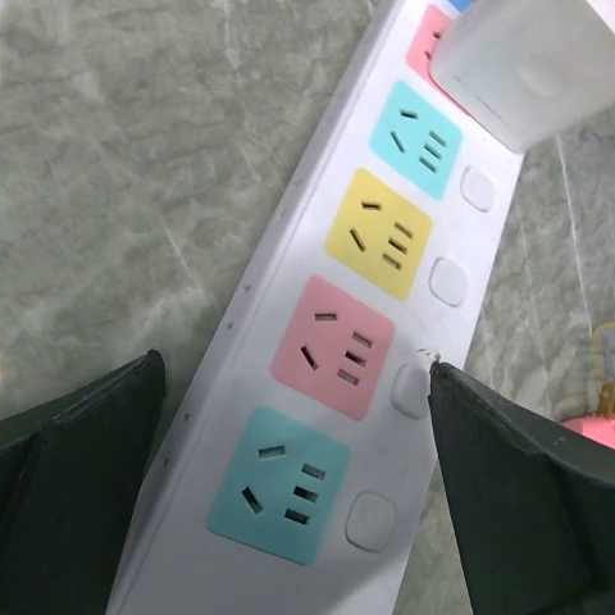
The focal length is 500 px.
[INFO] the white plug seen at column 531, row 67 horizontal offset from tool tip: right by 8 cm
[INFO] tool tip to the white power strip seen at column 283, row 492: 3 cm
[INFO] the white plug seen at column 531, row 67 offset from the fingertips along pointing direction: 9 cm
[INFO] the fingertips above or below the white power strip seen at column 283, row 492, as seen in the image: above
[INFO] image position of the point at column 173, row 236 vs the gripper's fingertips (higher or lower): higher
